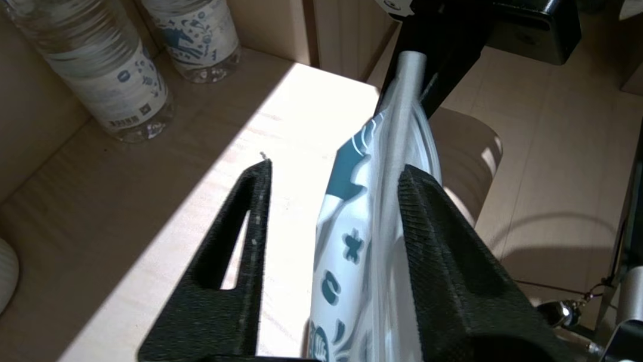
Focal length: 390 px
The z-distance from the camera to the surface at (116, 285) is 10.8 in.
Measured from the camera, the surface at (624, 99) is 49.2 in away.
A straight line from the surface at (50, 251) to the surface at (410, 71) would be 11.6 in long.
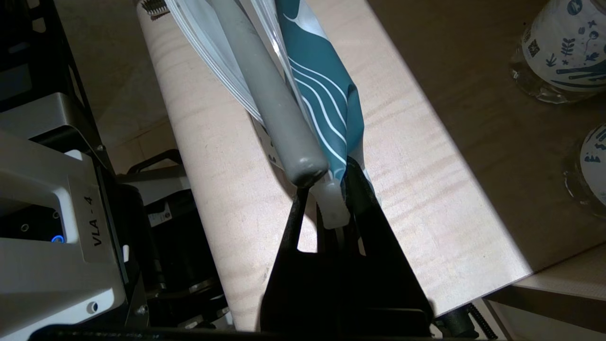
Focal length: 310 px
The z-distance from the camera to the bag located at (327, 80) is 3.8 in.
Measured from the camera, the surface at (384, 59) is 10.1 in away.
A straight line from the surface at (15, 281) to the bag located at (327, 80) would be 10.8 in long.
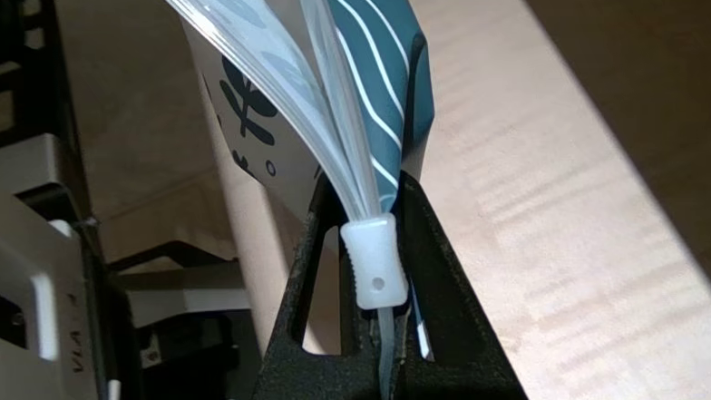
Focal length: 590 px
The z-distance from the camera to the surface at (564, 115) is 12.6 in.
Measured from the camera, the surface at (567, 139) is 12.3 in away.
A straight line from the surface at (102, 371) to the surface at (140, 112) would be 38.3 in long.
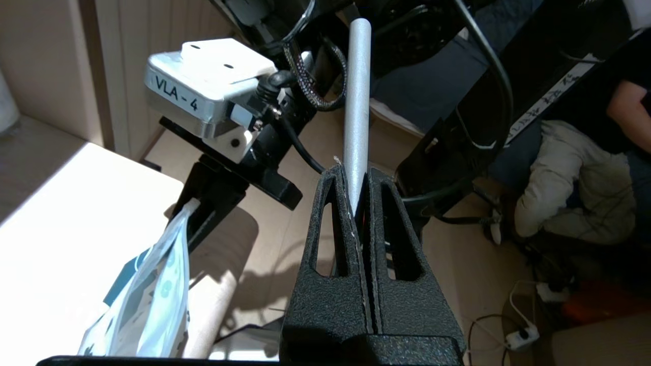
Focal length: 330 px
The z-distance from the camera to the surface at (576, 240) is 57.5 in.
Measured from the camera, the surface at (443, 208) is 17.8 in away.
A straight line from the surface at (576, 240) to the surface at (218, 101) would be 69.9 in long.
